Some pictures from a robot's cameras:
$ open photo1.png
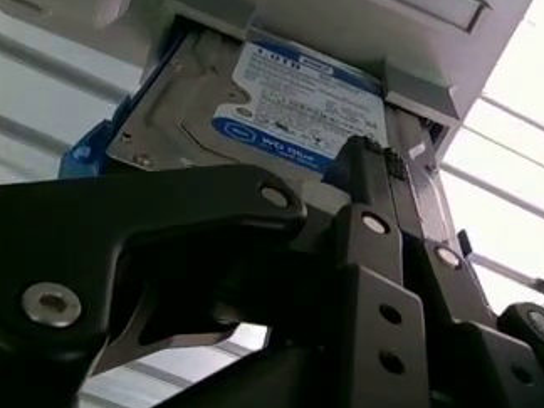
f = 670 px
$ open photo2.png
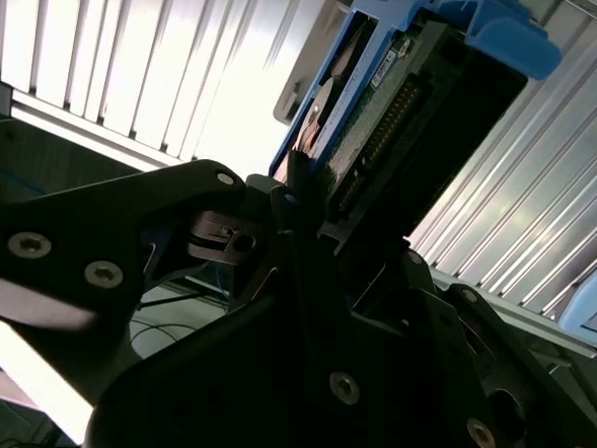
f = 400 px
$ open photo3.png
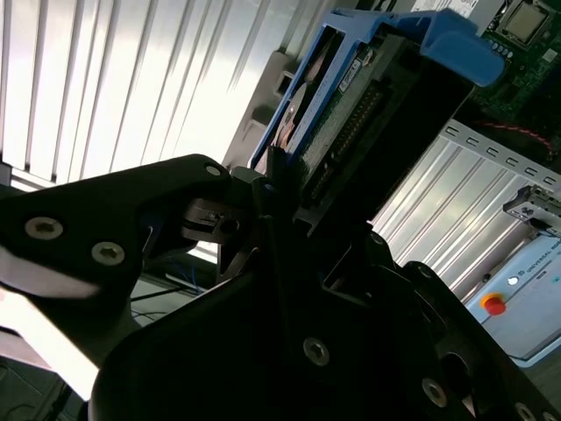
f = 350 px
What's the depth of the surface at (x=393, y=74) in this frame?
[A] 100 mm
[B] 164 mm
[A] 100 mm
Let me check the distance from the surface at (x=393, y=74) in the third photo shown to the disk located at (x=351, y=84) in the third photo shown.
22 mm.
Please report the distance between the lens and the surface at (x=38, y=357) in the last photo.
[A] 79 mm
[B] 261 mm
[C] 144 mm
[A] 79 mm
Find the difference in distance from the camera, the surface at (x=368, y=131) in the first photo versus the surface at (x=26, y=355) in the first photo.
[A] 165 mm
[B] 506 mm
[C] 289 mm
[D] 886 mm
[A] 165 mm
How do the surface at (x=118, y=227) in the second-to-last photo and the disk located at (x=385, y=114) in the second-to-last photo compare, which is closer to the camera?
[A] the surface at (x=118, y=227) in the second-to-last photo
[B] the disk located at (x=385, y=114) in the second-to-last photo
[A] the surface at (x=118, y=227) in the second-to-last photo
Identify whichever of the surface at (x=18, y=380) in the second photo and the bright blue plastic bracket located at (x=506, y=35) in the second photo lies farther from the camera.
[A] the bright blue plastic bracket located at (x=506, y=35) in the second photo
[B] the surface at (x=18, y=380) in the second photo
[A] the bright blue plastic bracket located at (x=506, y=35) in the second photo
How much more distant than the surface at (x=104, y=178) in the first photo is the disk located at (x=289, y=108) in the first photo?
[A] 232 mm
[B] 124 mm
[B] 124 mm
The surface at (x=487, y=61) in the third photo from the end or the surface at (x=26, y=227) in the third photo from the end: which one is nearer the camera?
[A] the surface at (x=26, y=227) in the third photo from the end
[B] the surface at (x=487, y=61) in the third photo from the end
[A] the surface at (x=26, y=227) in the third photo from the end
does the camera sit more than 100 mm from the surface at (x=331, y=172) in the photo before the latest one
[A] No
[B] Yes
[B] Yes
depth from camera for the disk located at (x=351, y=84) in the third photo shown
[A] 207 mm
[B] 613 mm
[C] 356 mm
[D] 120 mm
[D] 120 mm
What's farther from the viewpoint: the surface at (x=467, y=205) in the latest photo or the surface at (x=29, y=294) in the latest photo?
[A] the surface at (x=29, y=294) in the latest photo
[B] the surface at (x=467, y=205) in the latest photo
[B] the surface at (x=467, y=205) in the latest photo
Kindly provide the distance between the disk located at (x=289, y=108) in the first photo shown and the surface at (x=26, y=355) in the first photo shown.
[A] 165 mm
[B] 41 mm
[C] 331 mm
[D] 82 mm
[A] 165 mm
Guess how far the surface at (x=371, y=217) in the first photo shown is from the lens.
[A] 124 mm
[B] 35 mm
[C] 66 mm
[A] 124 mm
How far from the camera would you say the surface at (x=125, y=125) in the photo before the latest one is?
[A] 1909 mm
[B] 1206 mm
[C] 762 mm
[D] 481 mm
[D] 481 mm
